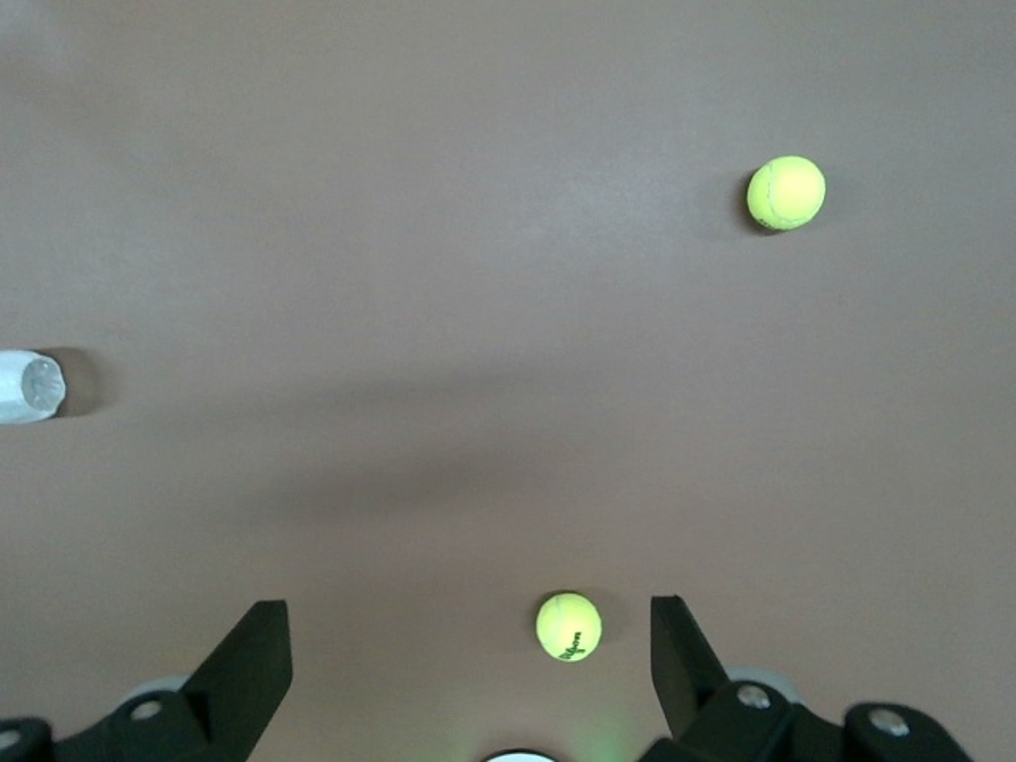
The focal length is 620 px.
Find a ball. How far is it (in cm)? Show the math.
Location: (788, 186)
Edges: (785, 156), (785, 229)
Size in the image = 229 − 156 = 73 px
Physical size ≈ 6.5 cm
Depth = focal length × physical size ÷ size in the image = 620 × 6.5 ÷ 73 = 55.2 cm
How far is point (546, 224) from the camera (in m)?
0.614
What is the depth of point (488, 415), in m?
0.650
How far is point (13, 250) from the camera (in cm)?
63.4
